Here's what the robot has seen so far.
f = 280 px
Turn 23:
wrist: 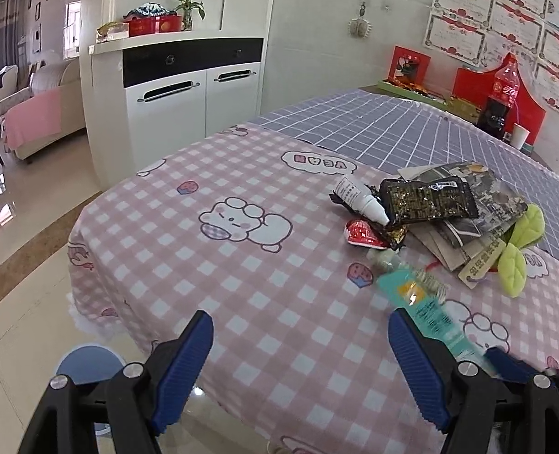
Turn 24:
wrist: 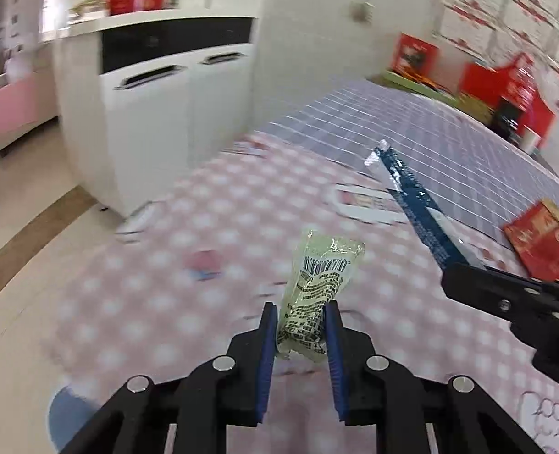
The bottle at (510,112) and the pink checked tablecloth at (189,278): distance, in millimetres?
1093
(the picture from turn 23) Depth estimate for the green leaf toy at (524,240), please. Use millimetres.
190
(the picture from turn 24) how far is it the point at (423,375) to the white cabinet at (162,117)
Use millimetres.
1162
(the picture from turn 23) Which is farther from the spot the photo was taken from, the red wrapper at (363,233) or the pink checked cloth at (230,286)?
red wrapper
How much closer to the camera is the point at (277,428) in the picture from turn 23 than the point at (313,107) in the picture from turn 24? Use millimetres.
320
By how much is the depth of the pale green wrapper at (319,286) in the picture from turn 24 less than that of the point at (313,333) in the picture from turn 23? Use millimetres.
44
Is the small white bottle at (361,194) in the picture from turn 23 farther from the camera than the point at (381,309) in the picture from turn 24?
yes
